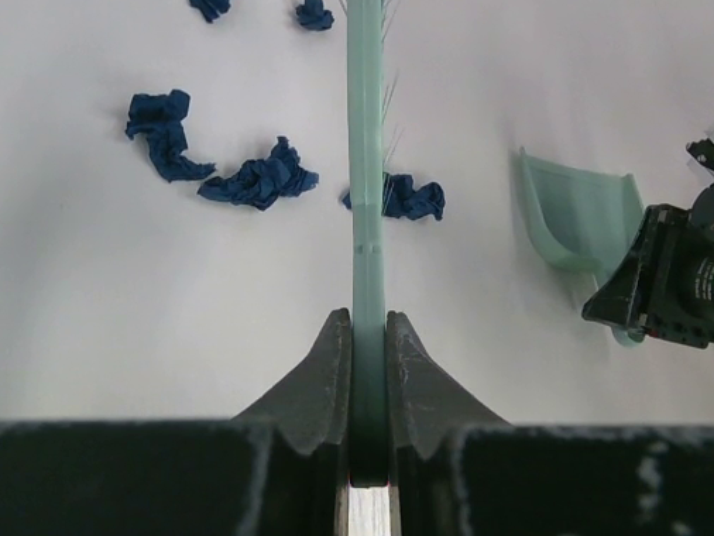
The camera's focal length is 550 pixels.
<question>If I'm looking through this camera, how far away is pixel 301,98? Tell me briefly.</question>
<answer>I'd say 47.7 cm.</answer>
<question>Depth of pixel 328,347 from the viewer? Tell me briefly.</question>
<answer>That's 12.2 cm.</answer>
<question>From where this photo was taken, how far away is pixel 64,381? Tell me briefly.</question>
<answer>Depth: 34.3 cm.</answer>
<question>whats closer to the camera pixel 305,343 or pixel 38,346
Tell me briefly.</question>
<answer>Pixel 38,346 is closer.</answer>
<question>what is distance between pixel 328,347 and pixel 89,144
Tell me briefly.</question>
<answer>35.1 cm</answer>
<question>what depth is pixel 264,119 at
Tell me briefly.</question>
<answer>45.7 cm, roughly.</answer>
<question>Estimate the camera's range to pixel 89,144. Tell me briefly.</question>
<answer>It's roughly 40.0 cm from the lens.</answer>
